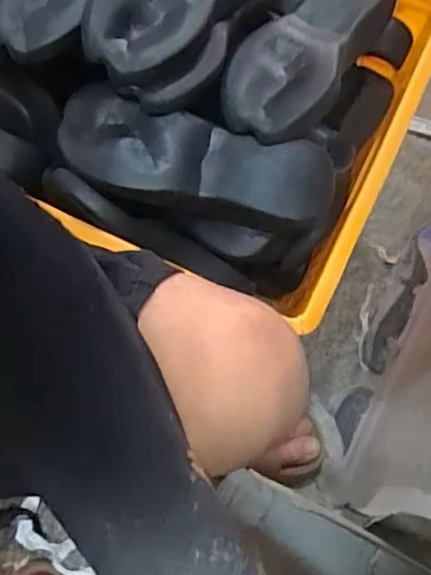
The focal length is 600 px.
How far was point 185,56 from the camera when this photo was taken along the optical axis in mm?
568

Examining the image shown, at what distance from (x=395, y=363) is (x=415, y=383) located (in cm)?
11.2

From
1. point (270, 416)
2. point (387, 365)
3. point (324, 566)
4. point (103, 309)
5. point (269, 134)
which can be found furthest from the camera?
point (387, 365)

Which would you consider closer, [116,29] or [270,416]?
[270,416]

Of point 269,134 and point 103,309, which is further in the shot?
point 269,134

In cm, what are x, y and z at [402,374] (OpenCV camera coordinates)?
(28.4, 13.3, 94.9)

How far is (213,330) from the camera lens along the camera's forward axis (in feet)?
1.00

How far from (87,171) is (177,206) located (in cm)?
9.8

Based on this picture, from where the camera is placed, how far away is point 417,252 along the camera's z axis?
1054mm

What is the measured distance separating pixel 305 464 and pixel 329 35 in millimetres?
491

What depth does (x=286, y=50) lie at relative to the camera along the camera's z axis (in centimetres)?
63.7

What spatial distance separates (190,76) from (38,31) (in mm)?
150

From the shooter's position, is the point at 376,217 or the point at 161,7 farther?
the point at 376,217

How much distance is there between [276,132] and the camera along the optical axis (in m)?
0.59

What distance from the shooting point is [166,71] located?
1.840 feet

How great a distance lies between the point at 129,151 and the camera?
0.59 meters

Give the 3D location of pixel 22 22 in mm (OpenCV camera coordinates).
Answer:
(-184, -253, 554)

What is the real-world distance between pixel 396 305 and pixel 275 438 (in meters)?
0.76

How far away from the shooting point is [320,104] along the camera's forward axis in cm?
59.2

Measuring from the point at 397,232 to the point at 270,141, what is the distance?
546 mm

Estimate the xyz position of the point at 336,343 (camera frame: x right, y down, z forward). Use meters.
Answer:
(0.200, 0.093, 1.020)

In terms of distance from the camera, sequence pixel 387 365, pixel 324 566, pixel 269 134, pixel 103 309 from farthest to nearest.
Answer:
pixel 387 365
pixel 269 134
pixel 324 566
pixel 103 309

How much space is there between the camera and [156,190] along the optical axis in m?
0.59
